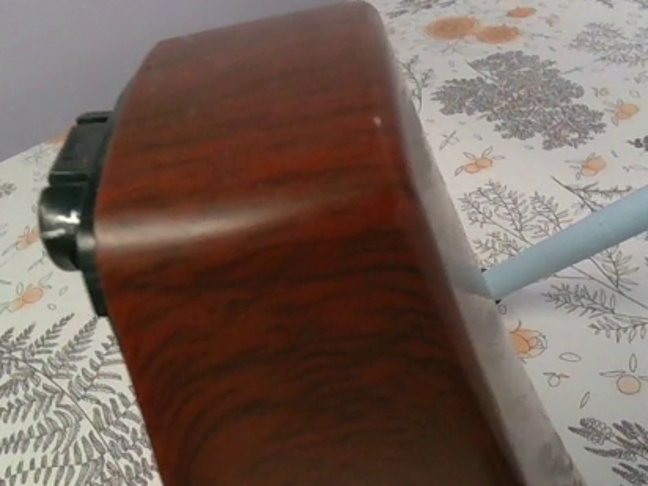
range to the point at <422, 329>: 2.6 inches
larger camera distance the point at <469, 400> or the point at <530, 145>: the point at <530, 145>
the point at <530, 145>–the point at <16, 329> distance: 11.8 inches
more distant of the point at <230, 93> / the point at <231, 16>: the point at <231, 16>
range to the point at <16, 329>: 14.3 inches
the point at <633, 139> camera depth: 14.7 inches
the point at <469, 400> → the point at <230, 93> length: 1.7 inches
